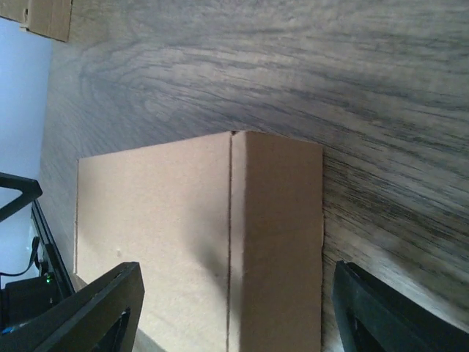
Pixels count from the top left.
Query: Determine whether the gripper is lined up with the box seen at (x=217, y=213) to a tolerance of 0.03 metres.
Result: Yes
